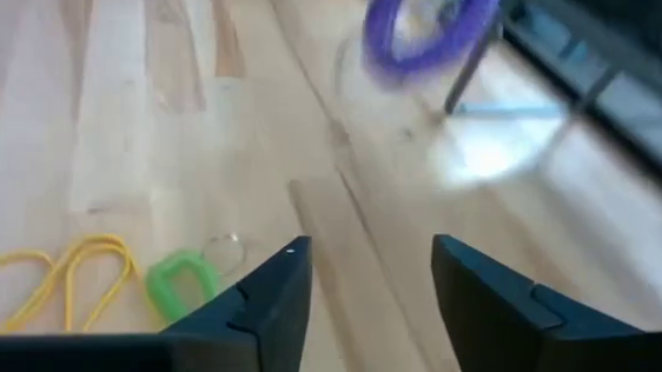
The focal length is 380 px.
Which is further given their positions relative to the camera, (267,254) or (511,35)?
(511,35)

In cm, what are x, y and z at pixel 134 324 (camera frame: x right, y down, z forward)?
(-10.1, 7.1, 19.8)

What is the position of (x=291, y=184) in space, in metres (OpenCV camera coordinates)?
(-0.029, -0.001, 0.291)

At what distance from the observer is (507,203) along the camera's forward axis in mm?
336

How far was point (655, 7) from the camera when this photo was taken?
228 mm

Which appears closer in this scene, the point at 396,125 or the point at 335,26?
the point at 396,125

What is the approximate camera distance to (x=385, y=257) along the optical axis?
265 mm

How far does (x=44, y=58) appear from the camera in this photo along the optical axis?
1.035ft

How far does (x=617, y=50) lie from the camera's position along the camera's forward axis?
23.6 cm

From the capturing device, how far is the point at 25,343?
0.038m

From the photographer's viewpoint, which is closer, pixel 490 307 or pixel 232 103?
pixel 490 307

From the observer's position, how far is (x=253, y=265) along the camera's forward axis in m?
0.237

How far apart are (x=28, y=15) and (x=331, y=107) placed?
279mm

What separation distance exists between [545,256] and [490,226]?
5.0cm

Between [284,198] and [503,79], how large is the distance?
36.5 cm

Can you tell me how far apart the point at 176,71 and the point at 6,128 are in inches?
5.16

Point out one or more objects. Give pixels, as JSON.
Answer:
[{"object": "ring", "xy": [424, 25]}]

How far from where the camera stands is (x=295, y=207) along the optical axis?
0.276 metres
